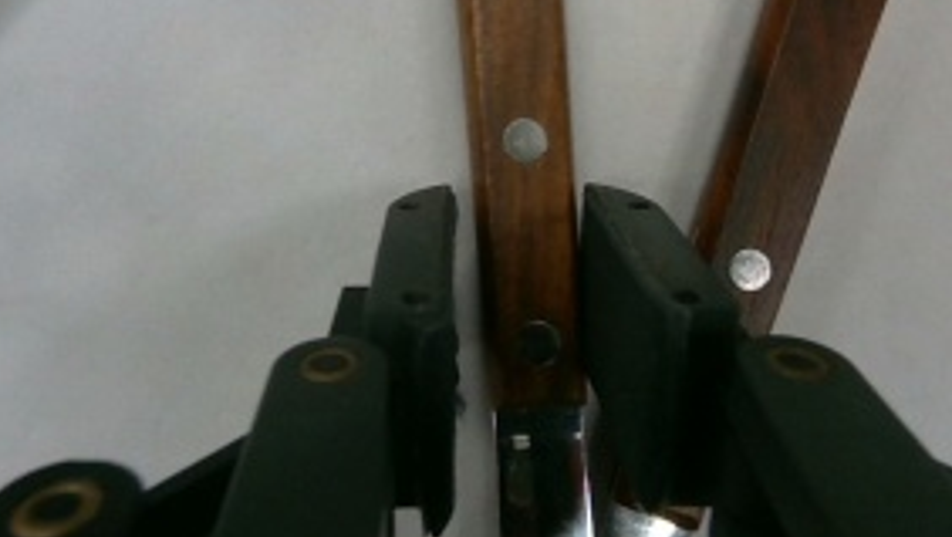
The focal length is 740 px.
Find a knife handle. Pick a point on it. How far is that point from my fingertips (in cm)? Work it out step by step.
Where the fingertips would meet: pixel (521, 245), depth ≈ 11.4 cm
Knife handle: pixel (497, 5), depth ≈ 8.9 cm
Forward = object depth − fingertip depth = 8.9 − 11.4 = -2.5 cm
Right of the fingertips ≈ -0.5 cm
Down from the fingertips ≈ -3.1 cm
Total distance = √(forward² + right² + down²) = √((-2.5)² + (-0.5)² + (-3.1)²) = 4.0 cm
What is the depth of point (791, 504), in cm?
5.4
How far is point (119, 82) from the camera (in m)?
0.110
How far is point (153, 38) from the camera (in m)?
0.110
